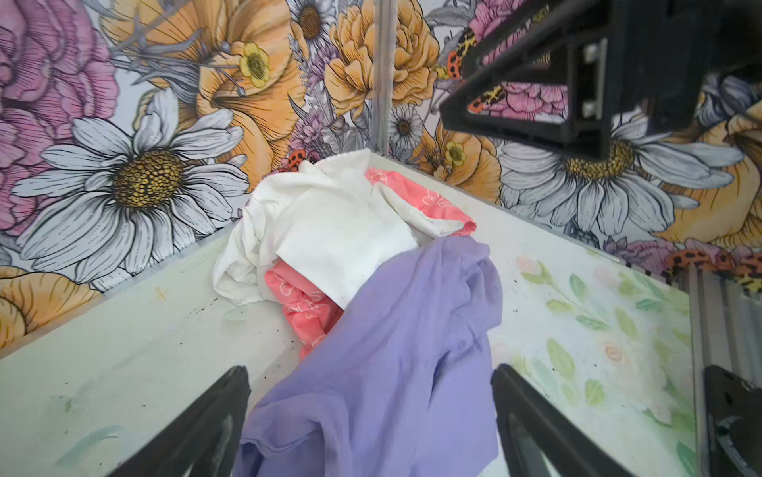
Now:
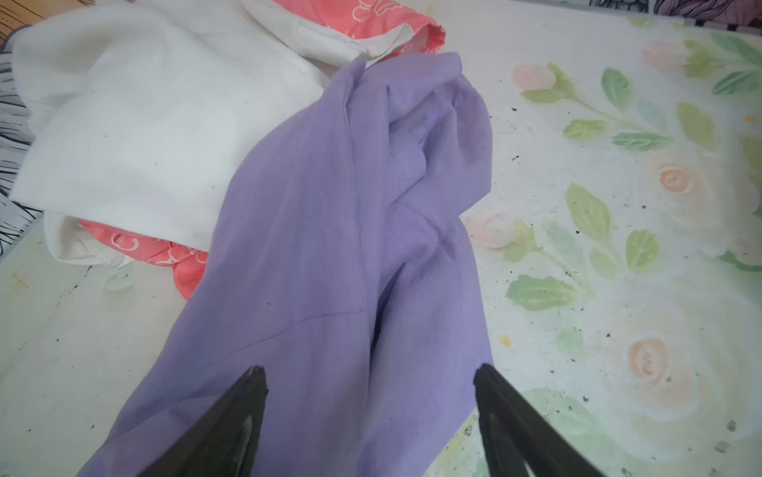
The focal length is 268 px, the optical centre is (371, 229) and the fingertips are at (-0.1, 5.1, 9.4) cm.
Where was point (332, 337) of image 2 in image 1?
[416, 372]
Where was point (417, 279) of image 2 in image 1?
[459, 359]
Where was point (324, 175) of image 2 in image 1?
[427, 286]
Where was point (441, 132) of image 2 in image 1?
[475, 282]
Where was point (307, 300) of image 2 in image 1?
[403, 348]
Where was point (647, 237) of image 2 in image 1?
[597, 385]
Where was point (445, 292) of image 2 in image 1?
[475, 371]
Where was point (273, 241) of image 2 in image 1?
[393, 311]
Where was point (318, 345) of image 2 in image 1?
[406, 375]
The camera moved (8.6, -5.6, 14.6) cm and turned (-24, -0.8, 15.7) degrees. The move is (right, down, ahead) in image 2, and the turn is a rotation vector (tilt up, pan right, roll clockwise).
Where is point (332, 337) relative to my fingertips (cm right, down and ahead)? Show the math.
In image 1: (416, 372)
Lens distortion: small
Corrected for the turn = (416, 372) rotated by (24, 0.8, -15.7) degrees = (434, 234)
Shift in y = 234 - 337 = -103 px
Pixels from centre = 234 - 229 = 5 px
Depth = (focal length * move down - pixels from centre * move ahead) / shift = (268 * (-5.6) - 5 * 14.6) / (-103) = (-1500.8 - 73) / (-103) = -1573.8 / (-103) = 15.3 cm
Right of the camera: about -2.2 cm
Down from the camera: about 5.7 cm
From the fingertips = (right, down, depth) - fingertips = (-2.2, 5.7, 15.3) - (-0.1, 5.1, 9.4) = (-2.1, 0.6, 5.9) cm
Between the fingers? no
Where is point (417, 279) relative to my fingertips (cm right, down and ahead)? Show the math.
In image 1: (459, 359)
Lens distortion: small, but non-square pixels can throw off triangulation
Depth: about 17.1 cm
Right of the camera: about 2.9 cm
Down from the camera: about 2.9 cm
From the fingertips = (right, down, depth) - fingertips = (2.9, 2.9, 17.1) - (-0.1, 5.1, 9.4) = (3.0, -2.2, 7.7) cm
Between the fingers? no
